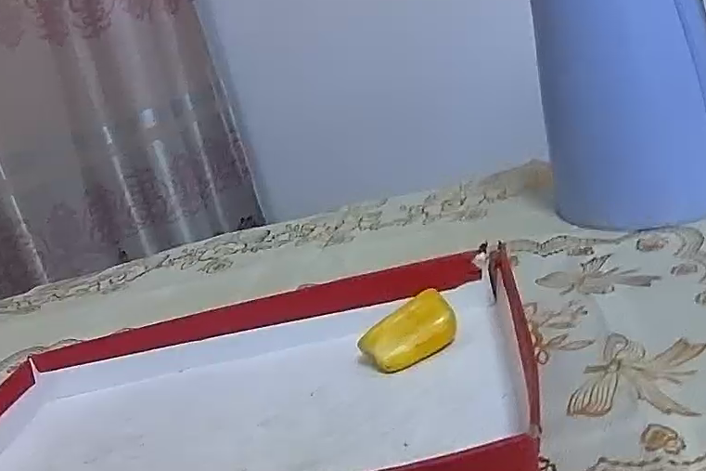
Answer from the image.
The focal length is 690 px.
Q: Which side of the image, right or left, is farther from the blue kettle?
[1] left
[2] right
A: 1
Q: If you packed items into a bag while scanning the picture left to right, would the blue kettle go in after the yellow pepper-like fruit seen at (420, 326)?
[1] yes
[2] no
A: 1
